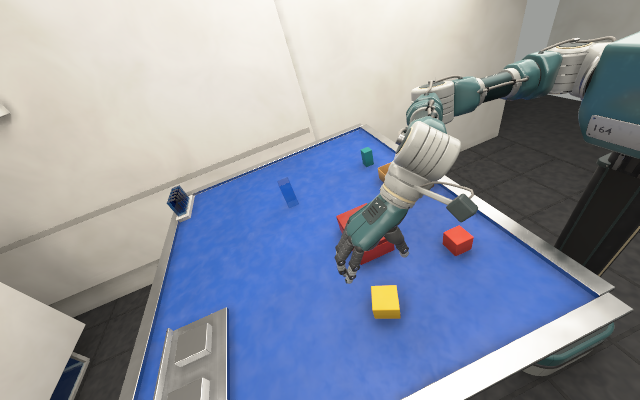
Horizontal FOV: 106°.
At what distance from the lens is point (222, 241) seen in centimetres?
92.8

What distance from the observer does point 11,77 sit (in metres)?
1.149

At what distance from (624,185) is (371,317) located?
0.795m

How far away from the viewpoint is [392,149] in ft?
3.545

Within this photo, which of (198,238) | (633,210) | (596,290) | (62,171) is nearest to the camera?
(596,290)

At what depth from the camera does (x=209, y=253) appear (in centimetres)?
89.6

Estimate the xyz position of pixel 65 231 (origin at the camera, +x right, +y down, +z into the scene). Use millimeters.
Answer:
(-1698, 210, 1611)

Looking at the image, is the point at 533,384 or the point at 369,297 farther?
the point at 533,384

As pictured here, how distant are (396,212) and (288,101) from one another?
142.9 cm

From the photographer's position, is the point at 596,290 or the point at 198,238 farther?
the point at 198,238

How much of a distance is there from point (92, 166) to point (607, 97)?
86.25 inches

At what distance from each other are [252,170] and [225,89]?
567 mm

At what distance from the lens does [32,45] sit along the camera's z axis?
111.4cm

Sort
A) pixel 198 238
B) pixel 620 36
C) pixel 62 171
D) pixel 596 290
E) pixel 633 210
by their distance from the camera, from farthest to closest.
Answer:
pixel 620 36
pixel 62 171
pixel 198 238
pixel 633 210
pixel 596 290

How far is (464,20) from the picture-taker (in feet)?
5.562

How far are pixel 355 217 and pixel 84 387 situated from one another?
228.2cm

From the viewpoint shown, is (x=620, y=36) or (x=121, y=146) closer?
(x=121, y=146)

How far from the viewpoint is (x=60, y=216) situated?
5.088 feet

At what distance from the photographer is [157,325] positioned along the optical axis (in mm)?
717

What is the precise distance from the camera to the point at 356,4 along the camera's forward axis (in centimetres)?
144.7

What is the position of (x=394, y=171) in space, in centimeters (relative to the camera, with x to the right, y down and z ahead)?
(11.2, -4.3, 36.4)

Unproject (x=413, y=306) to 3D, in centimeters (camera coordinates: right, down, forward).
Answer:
(22.1, 25.2, 57.0)

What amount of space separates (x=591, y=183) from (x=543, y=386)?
90.4cm
